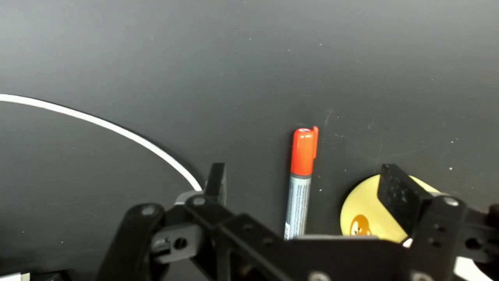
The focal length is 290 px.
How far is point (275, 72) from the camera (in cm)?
22.6
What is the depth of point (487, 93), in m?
0.244
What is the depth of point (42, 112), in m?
0.223
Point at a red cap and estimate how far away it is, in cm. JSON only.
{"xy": [304, 152], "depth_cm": 23.3}
